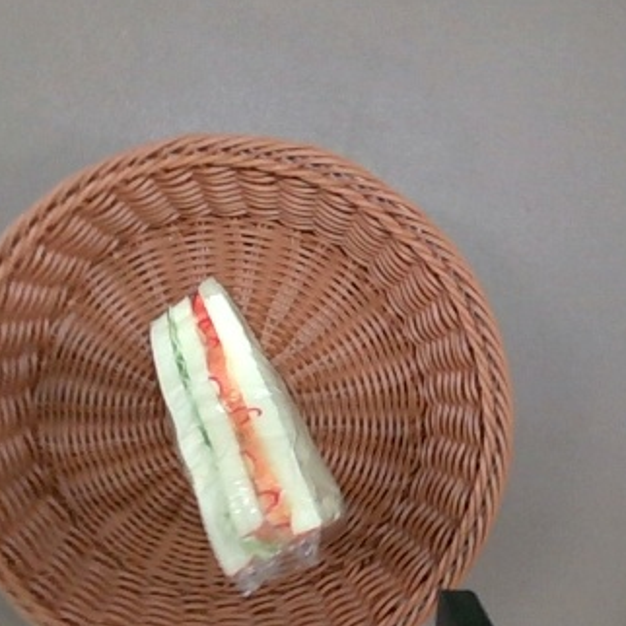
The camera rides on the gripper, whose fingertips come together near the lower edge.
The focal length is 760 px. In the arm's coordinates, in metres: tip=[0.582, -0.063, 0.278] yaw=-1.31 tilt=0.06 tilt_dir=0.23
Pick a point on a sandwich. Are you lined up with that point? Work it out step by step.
Sandwich: pixel (243, 438)
Where the gripper would land: (245, 437)
Gap right in the image ≈ 0.000 m
Gap up in the image ≈ -0.001 m
Image right, in the arm's axes = (cos(yaw), sin(yaw)) = (cos(-1.31), sin(-1.31)) = (0.258, -0.966)
Image up, in the arm's axes = (-sin(yaw), cos(yaw)) = (0.966, 0.258)
Move = gap right × image right + gap up × image up = 0.000 × (0.258, -0.966) + (-0.001) × (0.966, 0.258) = (-0.001, 0.000) m
Target = tip + move = (0.582, -0.063) + (-0.001, 0.000) = (0.581, -0.063) m
Length of the move = √((-0.001)² + 0.000²) = 0.001 m
Lined up (within 0.02 m)? 0.001 < 0.02, so yes
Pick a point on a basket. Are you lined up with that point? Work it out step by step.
Basket: pixel (78, 527)
Where the gripper would land: (245, 437)
Gap right in the image ≈ -0.101 m
Gap up in the image ≈ -0.070 m
Image right, in the arm's axes = (cos(yaw), sin(yaw)) = (cos(-1.31), sin(-1.31)) = (0.258, -0.966)
Image up, in the arm's axes = (-sin(yaw), cos(yaw)) = (0.966, 0.258)
Move = gap right × image right + gap up × image up = -0.101 × (0.258, -0.966) + (-0.070) × (0.966, 0.258) = (-0.094, 0.080) m
Target = tip + move = (0.582, -0.063) + (-0.094, 0.080) = (0.488, 0.017) m
Length of the move = √((-0.094)² + 0.080²) = 0.123 m
Lined up (within 0.02 m)? 0.123 ≥ 0.02, so no
